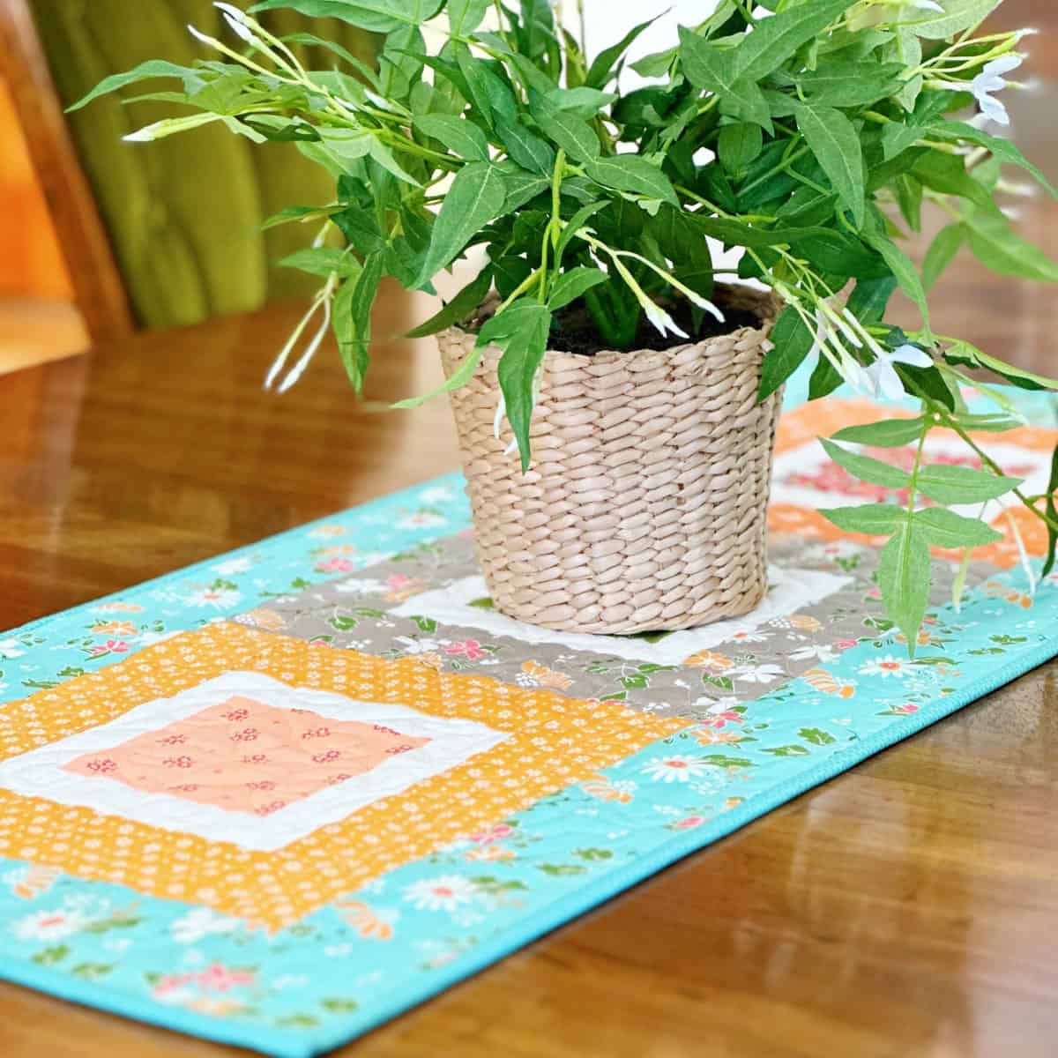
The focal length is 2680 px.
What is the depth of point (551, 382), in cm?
116.4
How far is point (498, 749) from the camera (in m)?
1.086
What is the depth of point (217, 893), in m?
0.972
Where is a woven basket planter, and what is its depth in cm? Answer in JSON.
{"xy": [625, 481], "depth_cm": 118.3}
